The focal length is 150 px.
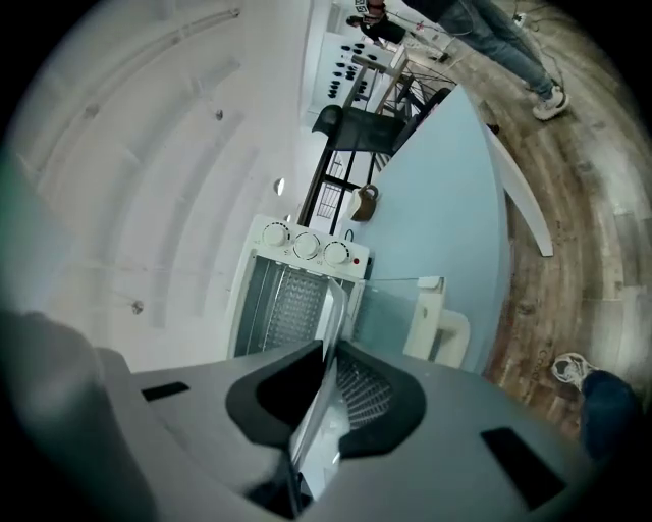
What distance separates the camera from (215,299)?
3.987 m

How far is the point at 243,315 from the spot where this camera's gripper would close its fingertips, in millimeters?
265

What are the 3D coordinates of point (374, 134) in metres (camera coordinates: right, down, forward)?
(0.308, -0.906, 0.850)

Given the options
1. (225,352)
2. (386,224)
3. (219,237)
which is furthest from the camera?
(219,237)

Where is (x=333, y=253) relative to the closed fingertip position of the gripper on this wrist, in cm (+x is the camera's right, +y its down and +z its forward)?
(1.5, -7.7, 19.3)

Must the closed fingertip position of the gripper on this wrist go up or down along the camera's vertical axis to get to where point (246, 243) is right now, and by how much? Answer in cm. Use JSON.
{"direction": "up", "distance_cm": 9.6}

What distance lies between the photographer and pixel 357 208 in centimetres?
41.6

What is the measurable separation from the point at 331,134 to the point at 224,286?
199.65 inches

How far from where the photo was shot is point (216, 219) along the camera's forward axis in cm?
341.8

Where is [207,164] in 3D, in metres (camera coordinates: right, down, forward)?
(-2.691, -2.225, 2.501)

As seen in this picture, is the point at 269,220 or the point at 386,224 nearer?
the point at 269,220

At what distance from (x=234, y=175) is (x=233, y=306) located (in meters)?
4.797

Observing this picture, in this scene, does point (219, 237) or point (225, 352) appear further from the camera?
point (219, 237)

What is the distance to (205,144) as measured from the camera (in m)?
2.197

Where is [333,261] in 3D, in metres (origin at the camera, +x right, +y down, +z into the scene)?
(0.008, -0.008, 0.300)

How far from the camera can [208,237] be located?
3306mm

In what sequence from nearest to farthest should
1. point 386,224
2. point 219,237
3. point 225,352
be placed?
point 225,352 < point 386,224 < point 219,237

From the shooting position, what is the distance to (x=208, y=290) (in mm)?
3660

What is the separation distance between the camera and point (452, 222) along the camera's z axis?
174 mm

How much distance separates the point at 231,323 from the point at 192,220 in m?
3.873

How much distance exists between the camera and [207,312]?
370.9 centimetres

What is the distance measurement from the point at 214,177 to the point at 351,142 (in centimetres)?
371.9

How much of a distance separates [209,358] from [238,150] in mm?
5217

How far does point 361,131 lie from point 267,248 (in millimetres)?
1124

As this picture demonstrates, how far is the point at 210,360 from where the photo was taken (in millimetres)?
2591

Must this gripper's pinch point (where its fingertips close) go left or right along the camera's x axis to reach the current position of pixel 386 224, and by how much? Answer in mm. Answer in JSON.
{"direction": "right", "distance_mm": 143}

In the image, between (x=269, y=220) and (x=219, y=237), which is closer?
(x=269, y=220)
